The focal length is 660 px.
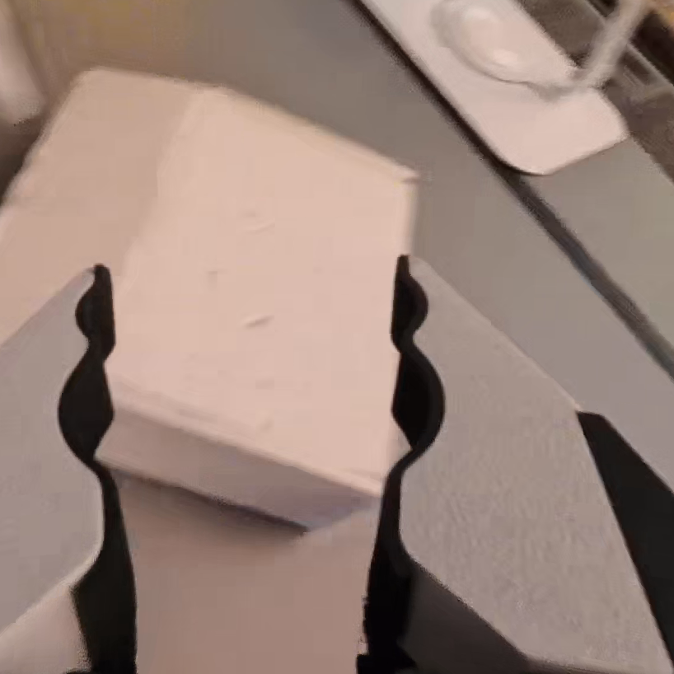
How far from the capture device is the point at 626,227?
0.480m

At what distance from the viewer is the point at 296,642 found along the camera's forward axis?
0.783ft

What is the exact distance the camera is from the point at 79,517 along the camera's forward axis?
74mm

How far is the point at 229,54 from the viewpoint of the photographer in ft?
1.243

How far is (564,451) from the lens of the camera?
0.090m

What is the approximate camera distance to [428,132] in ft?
1.410

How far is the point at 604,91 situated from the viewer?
2.329 meters

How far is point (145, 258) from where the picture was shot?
0.220 metres
